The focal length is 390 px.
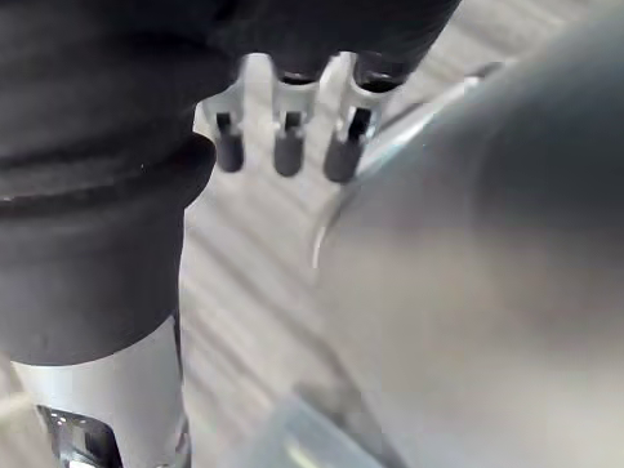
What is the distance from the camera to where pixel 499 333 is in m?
0.14

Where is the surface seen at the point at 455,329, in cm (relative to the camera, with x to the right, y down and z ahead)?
(5.4, 3.6, 15.2)

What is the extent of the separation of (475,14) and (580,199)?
0.53 m

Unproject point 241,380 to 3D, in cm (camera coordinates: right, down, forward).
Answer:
(-12.2, 25.2, 66.8)

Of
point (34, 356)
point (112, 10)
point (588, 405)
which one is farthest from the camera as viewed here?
point (588, 405)

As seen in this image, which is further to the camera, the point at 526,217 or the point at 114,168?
the point at 526,217

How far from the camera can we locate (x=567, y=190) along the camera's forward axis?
0.439ft

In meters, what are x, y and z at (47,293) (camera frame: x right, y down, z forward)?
(-0.037, 0.008, 0.053)

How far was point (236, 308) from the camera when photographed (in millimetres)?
669

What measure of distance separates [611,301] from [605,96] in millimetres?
70

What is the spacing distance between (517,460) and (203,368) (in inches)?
24.91

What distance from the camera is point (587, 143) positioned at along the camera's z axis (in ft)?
0.44

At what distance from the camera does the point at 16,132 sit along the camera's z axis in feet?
0.13

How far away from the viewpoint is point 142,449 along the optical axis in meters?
0.07

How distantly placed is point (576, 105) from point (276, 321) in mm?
562

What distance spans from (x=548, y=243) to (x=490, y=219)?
20mm

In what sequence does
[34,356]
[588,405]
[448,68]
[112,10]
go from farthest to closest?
[448,68] → [588,405] → [34,356] → [112,10]

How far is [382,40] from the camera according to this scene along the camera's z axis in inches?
3.04

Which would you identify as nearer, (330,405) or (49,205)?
(49,205)

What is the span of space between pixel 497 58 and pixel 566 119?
0.47 m

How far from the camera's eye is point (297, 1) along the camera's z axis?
6.0 cm

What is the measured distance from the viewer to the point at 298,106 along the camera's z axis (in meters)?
0.15

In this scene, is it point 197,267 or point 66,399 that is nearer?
point 66,399
